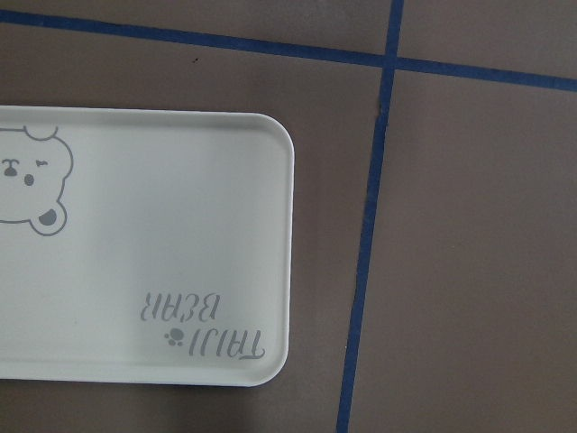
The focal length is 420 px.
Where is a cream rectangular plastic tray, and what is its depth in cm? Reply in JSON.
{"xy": [145, 220], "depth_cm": 34.9}
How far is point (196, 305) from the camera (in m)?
0.353
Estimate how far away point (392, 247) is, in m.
0.353
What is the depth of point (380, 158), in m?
0.350
